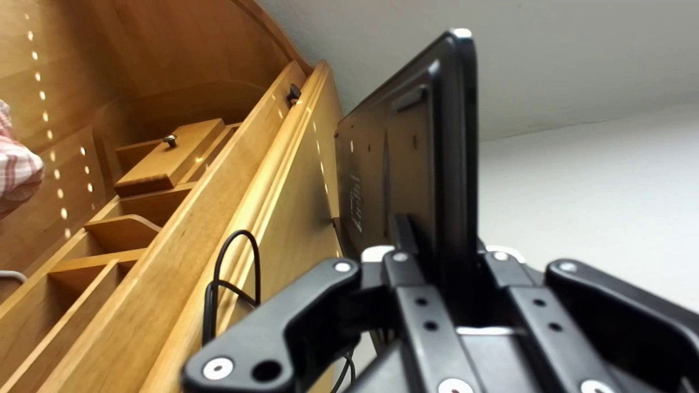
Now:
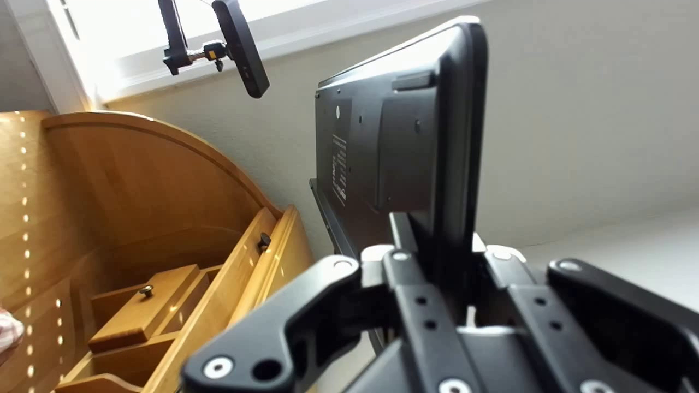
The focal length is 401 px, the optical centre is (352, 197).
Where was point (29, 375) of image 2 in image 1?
[63, 217]
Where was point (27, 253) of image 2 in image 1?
[42, 94]
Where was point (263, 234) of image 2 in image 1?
[293, 86]
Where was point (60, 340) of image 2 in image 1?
[90, 188]
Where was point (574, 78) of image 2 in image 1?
out of view
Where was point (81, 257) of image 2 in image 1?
[100, 106]
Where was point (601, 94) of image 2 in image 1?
out of view
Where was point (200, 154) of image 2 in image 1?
out of view
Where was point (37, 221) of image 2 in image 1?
[48, 60]
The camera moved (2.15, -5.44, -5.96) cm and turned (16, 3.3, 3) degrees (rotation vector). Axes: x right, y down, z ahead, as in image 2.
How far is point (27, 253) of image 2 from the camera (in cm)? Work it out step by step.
Match in image 1: (42, 94)
Lens distortion: small
Without the rotation = (42, 94) rotated by (-16, -3.3, -3) degrees = (10, 223)
Shift in y = 223 - 253 = -30 px
Pixels from centre = 223 - 197 = 26 px
Depth = (focal length * move down - pixels from centre * move ahead) / shift = (401 * (-5.44) - 26 * (-5.96)) / (-30) = (-2181.44 - (-154.96)) / (-30) = -2026.48 / (-30) = 67.5 cm
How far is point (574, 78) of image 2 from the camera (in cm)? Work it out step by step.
Match in image 1: out of view, so can't triangulate
Depth ≈ 85.6 cm
